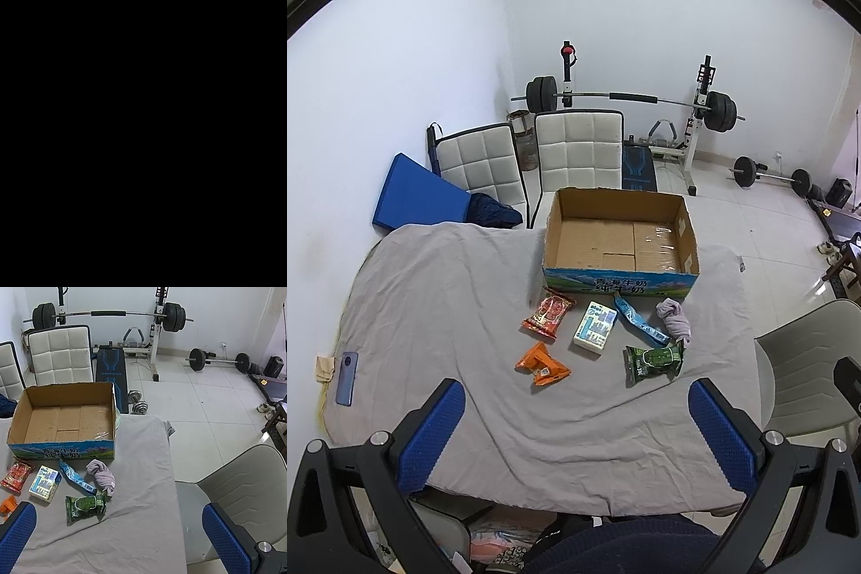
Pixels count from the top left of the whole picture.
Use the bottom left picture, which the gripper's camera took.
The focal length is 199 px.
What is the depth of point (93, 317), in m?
1.626
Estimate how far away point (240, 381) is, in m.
1.939
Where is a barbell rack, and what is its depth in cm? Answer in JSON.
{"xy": [109, 313], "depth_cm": 141.5}
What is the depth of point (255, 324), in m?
1.609
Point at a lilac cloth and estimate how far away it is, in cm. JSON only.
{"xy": [102, 474], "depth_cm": 48.6}
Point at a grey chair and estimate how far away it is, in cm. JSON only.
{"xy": [243, 495], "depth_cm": 55.5}
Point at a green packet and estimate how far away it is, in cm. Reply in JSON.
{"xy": [85, 505], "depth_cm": 43.5}
